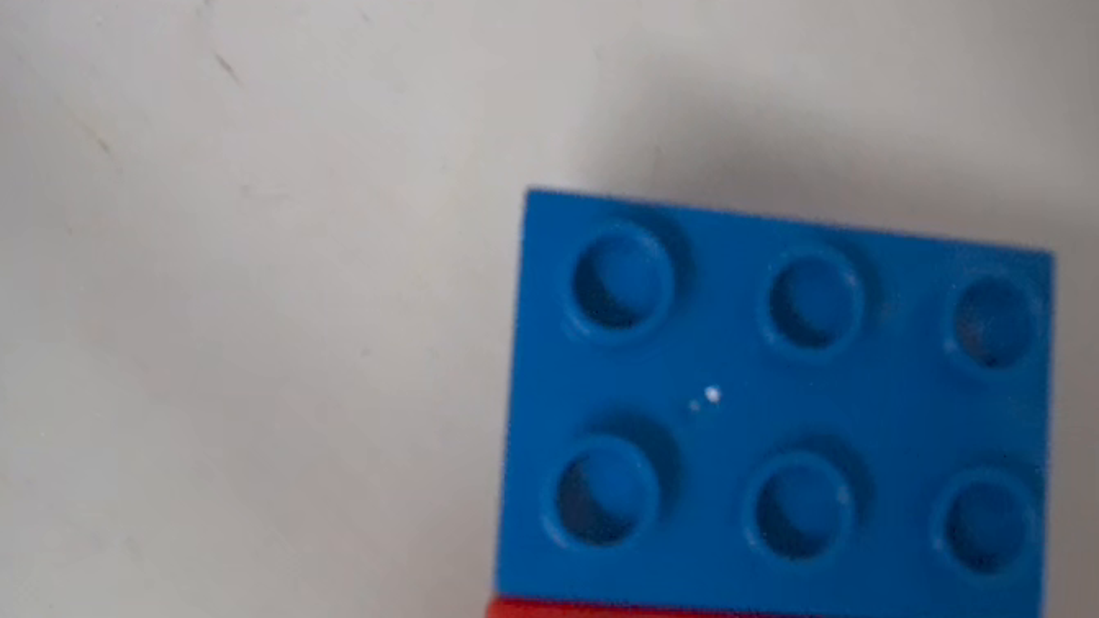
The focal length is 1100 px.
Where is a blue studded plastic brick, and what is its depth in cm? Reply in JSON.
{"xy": [778, 389], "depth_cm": 8.3}
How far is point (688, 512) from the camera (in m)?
0.082
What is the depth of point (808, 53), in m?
0.119
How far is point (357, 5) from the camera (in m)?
0.111
